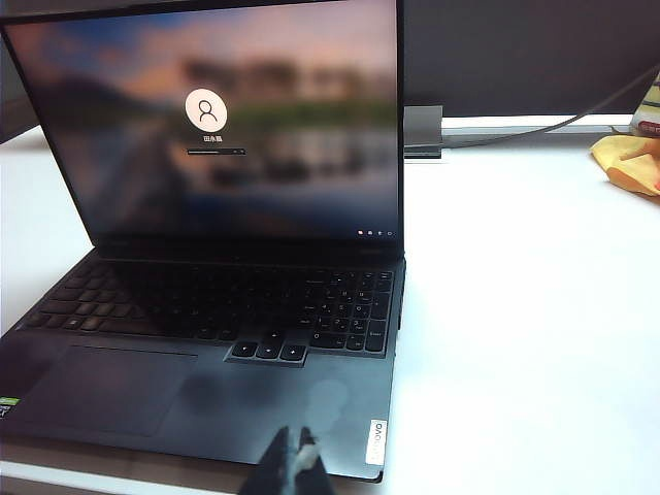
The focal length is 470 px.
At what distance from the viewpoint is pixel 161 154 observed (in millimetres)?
460

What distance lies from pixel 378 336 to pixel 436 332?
0.195 feet

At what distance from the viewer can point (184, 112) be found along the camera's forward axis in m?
0.431

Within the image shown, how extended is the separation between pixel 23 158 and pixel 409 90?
0.724m

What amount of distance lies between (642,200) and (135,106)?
580mm

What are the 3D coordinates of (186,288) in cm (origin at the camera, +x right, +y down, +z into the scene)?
(-14.8, 4.2, 46.4)

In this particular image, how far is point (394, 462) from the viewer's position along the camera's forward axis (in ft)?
1.037

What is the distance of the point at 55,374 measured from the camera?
38.3 cm

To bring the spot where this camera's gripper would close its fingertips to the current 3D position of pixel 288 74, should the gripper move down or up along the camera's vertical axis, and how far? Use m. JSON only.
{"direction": "up", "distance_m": 0.181}

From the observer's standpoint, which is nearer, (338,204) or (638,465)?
(638,465)

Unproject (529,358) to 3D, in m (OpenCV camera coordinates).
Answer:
(0.157, 0.091, 0.382)

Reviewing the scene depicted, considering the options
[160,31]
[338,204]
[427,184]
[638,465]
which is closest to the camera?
[638,465]

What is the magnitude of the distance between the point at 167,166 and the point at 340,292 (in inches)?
8.37

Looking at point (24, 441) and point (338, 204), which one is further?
point (338, 204)

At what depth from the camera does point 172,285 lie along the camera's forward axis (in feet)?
1.545

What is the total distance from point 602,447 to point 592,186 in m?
0.399

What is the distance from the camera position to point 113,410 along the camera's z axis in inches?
13.68

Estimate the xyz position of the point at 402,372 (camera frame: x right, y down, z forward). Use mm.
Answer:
(54, 102, 379)

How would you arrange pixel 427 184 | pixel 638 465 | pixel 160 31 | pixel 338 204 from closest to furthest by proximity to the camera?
pixel 638 465
pixel 160 31
pixel 338 204
pixel 427 184

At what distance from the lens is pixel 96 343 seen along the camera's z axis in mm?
409

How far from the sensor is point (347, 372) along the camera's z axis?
358 millimetres

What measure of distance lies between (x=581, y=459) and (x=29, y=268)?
591 millimetres

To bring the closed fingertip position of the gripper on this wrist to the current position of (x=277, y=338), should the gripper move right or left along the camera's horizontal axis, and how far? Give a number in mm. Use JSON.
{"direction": "left", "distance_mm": 40}

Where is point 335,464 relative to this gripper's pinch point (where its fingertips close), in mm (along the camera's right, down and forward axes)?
(9, 101, 201)

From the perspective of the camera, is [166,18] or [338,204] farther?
[338,204]

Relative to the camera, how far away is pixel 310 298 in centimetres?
43.5

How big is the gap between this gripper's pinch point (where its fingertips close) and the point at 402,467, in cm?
24.9
